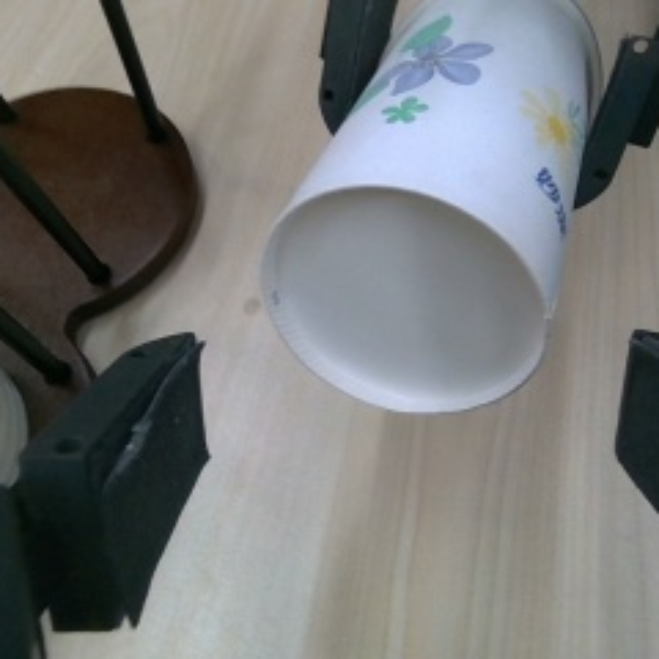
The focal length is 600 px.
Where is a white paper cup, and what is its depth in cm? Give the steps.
Pixel: (415, 245)
Opposite edges: (312, 170), (565, 222)
Span in the image = √((565 - 312)² + (222 - 170)²) = 258 px
Actual span ≈ 4.6 cm
Distance = focal length × actual span / span in the image = 600 × 4.6 / 258 = 10.7 cm
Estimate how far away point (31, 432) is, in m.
0.183
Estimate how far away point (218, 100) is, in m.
0.259
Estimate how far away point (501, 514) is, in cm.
18.3
